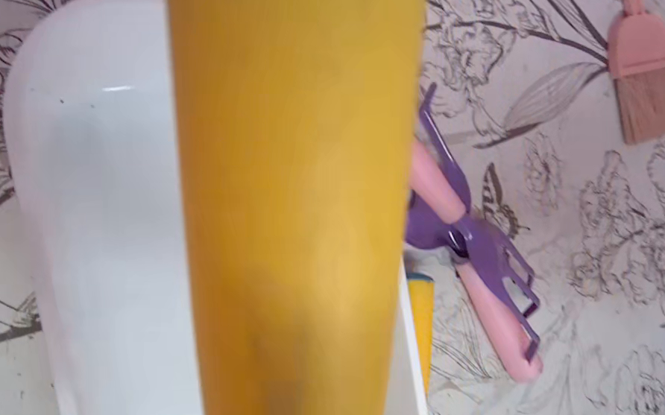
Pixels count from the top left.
Operator: Please report the distance between the lens and the spot at pixel (x=101, y=282). Tell me briefly.
Robot: The depth of the spot at pixel (x=101, y=282) is 231 mm.
Operator: Which is further off, the spot at pixel (x=526, y=342) or the spot at pixel (x=306, y=65)? Answer in a sentence.
Robot: Given the spot at pixel (x=526, y=342) and the spot at pixel (x=306, y=65), the farther one from the lens is the spot at pixel (x=526, y=342).
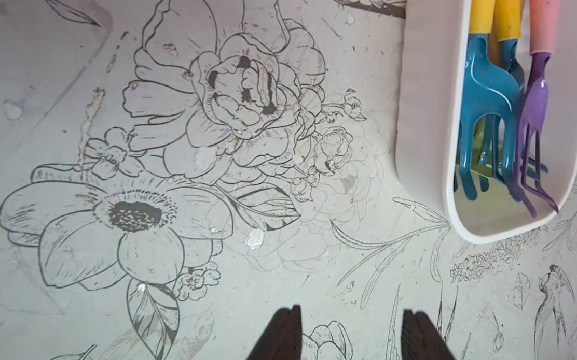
Operator: Please report the distance between the lens and the spot at pixel (x=403, y=154). Tell me briefly.
Robot: The depth of the spot at pixel (x=403, y=154) is 238 mm.
Operator: Which is further off, the spot at pixel (x=372, y=167) or the spot at pixel (x=117, y=131)? Answer in a sentence.
Robot: Given the spot at pixel (x=372, y=167) and the spot at pixel (x=117, y=131), the farther one from the lens is the spot at pixel (x=372, y=167).
